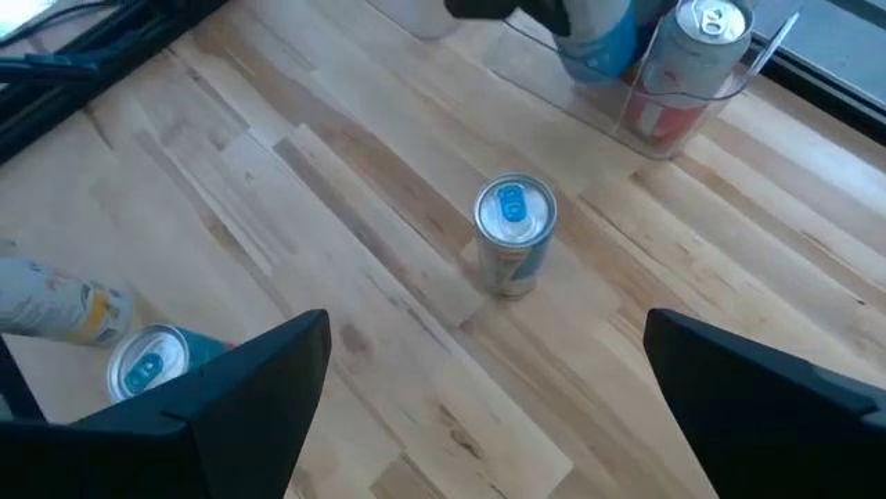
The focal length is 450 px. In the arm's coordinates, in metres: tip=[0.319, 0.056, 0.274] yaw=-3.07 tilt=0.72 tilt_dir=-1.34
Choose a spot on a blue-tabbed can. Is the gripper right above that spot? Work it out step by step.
Blue-tabbed can: pixel (514, 229)
Going straight down, the gripper lands at: (511, 388)
Gap right in the picture ≈ 0.006 m
Gap up in the picture ≈ 0.089 m
Picture right, in the arm's axes = (cos(yaw), sin(yaw)) = (cos(-3.07), sin(-3.07)) = (-0.997, -0.072)
Picture up, in the arm's axes = (-sin(yaw), cos(yaw)) = (0.072, -0.997)
Move = gap right * picture right + gap up * picture up = 0.006 * (-0.997, -0.072) + 0.089 * (0.072, -0.997) = (0.000, -0.089) m
Target = tip + move = (0.319, 0.056) + (0.000, -0.089) = (0.319, -0.033) m
Length of the move = sqrt(0.000^2 + (-0.089)^2) = 0.089 m
Lined up (within 0.02 m)? 0.089 >= 0.02, so no
